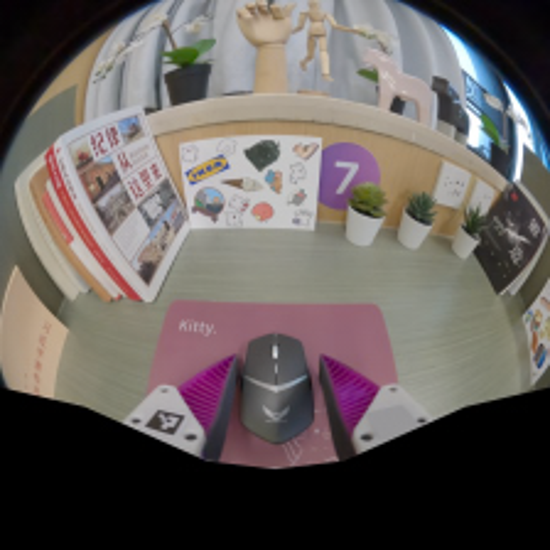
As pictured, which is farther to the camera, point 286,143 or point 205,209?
point 205,209

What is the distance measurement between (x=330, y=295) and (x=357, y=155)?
21.3cm

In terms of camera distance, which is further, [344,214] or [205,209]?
[344,214]

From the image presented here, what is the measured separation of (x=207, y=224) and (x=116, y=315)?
0.210 m

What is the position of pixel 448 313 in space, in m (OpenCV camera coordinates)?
(0.255, 0.057, 0.235)

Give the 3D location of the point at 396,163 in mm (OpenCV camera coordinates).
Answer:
(194, -178, 269)

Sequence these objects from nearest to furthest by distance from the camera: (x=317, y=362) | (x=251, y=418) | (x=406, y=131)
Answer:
(x=251, y=418) → (x=317, y=362) → (x=406, y=131)

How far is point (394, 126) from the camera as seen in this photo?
0.223 m

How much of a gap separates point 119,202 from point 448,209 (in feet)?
1.800

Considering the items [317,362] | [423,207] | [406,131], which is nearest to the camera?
[317,362]

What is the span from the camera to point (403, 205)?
1.065 feet

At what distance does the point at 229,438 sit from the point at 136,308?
20.2 centimetres

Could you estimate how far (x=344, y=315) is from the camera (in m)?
0.240

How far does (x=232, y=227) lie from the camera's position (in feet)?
1.148

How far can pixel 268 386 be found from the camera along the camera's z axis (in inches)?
6.11

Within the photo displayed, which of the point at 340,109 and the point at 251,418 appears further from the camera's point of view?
the point at 340,109

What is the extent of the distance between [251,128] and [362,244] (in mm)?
244

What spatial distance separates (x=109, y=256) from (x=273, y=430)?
0.776 ft

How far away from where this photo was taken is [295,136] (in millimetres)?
256

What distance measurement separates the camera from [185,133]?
24.7 centimetres

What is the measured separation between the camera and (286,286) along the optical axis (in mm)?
271

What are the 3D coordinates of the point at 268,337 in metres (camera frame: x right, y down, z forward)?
(-0.006, 0.060, 0.198)

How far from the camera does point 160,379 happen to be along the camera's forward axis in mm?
183
